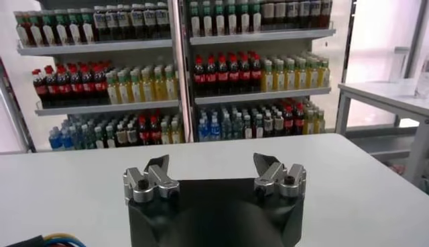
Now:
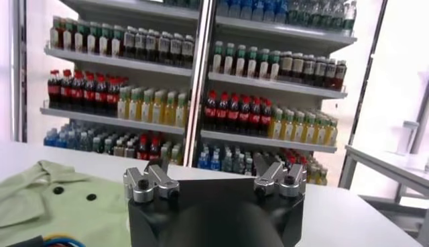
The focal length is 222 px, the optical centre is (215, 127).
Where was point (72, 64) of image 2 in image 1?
[51, 59]
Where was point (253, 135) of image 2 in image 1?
[247, 92]
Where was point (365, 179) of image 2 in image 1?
[364, 111]
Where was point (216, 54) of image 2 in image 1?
[193, 17]
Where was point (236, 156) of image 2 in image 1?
[234, 116]
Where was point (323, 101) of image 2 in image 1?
[312, 41]
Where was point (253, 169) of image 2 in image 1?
[252, 125]
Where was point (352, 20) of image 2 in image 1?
out of view
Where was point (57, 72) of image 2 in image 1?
[39, 71]
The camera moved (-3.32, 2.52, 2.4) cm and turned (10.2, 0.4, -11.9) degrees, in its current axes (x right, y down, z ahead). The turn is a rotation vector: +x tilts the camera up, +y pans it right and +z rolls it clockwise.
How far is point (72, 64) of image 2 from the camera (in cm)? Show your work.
Match in image 1: (51, 59)
Lens distortion: small
Corrected for the turn = (51, 59) rotated by (-10.2, -0.4, 11.9) degrees = (70, 69)
Disparity in y = 69 − 64 = 5 px, too small to triangulate
Depth ≈ 176.2 cm
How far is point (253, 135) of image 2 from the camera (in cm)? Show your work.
Match in image 1: (247, 92)
Lens distortion: small
Corrected for the turn = (247, 92) rotated by (-10.2, -0.4, 11.9) degrees = (248, 139)
Disparity in x = 248 − 253 = -5 px, too small to triangulate
Depth ≈ 143.2 cm
